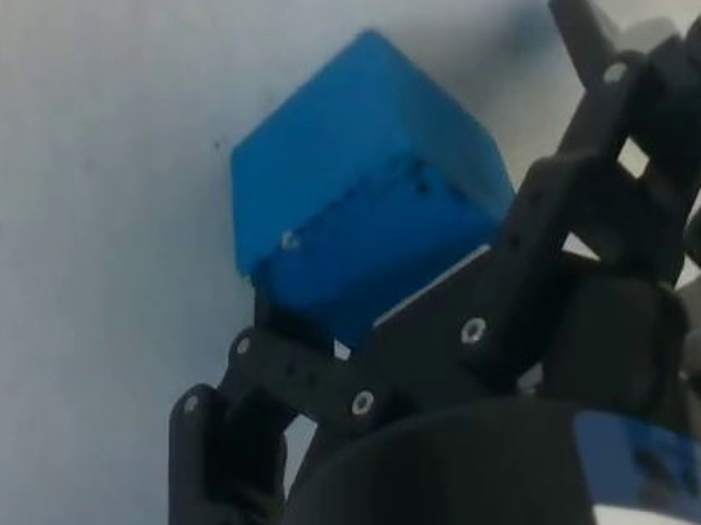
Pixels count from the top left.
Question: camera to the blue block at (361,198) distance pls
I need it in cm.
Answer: 21.0 centimetres.

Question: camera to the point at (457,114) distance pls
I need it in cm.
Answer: 25.0 centimetres.

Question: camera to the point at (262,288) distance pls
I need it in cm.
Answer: 22.4 centimetres.

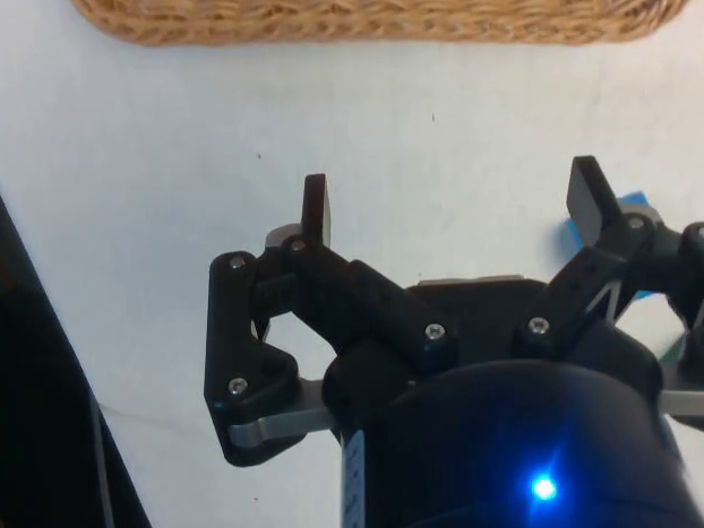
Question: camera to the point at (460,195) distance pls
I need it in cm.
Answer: 46.5 centimetres.

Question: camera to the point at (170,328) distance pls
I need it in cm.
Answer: 54.8 centimetres.

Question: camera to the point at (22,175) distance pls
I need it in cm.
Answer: 45.8 centimetres.

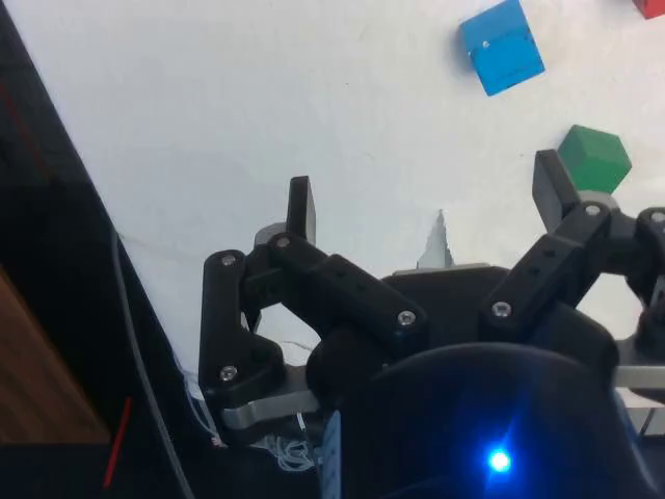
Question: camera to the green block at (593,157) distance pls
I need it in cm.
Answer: 57.4 centimetres.

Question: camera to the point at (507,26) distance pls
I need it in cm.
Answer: 49.8 centimetres.

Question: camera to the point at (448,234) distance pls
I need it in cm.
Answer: 71.6 centimetres.

